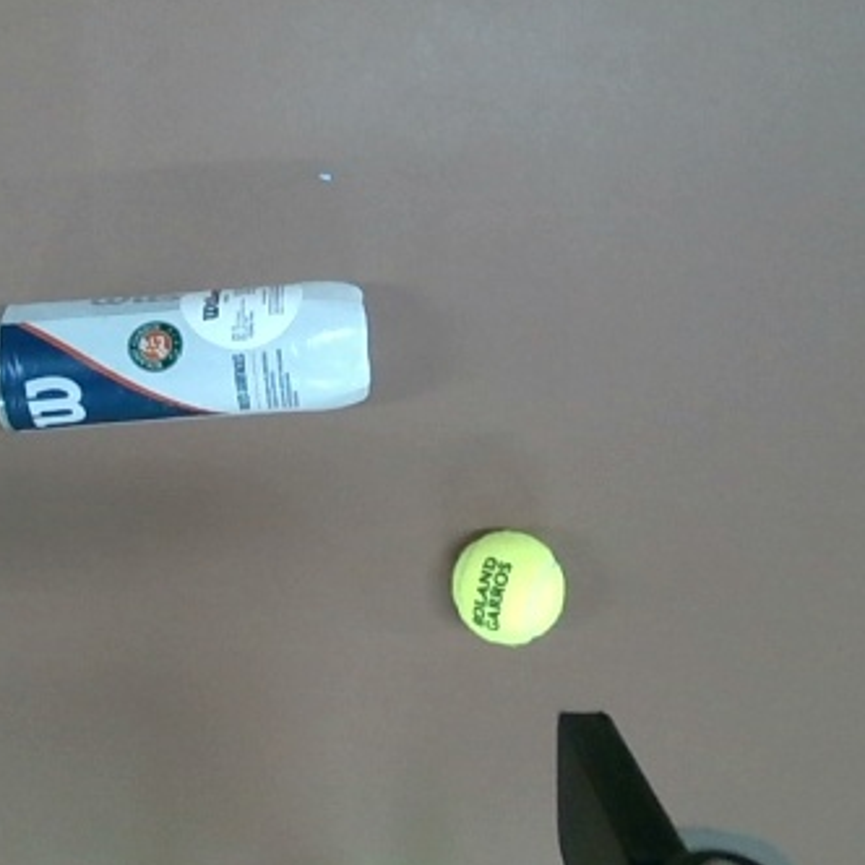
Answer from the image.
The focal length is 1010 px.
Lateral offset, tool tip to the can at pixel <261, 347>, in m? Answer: left: 0.022
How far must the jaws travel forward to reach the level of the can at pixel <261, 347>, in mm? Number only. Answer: 397
